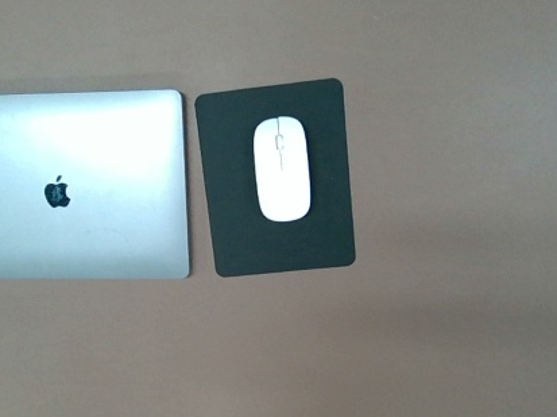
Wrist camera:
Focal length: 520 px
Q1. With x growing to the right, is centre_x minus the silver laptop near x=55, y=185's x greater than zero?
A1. Yes

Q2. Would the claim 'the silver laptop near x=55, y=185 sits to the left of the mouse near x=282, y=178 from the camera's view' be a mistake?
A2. No

